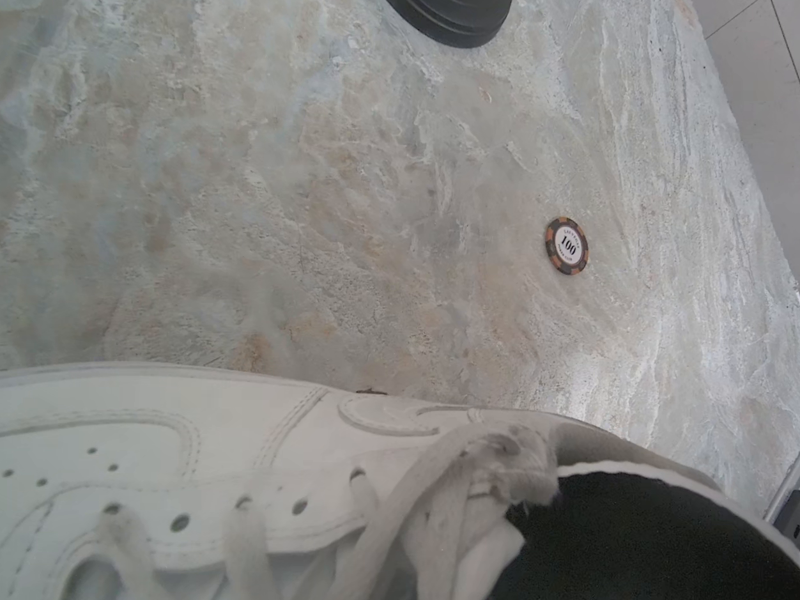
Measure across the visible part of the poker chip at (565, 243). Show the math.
True span ~ 3.9 cm
Opposite edges: (557, 218), (576, 273)
Apparent span = sqrt((576 - 557)**2 + (273 - 218)**2) = 58 px
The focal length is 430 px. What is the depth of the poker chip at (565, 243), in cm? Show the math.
Depth = focal length * true span / apparent span = 430 * 3.9 / 58 = 28.9 cm
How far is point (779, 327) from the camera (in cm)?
45.7
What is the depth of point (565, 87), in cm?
33.2
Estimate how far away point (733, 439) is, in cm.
38.5
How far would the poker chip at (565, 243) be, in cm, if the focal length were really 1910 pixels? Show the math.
Depth = focal length * true span / apparent span = 1910 * 3.9 / 58 = 128.4 cm
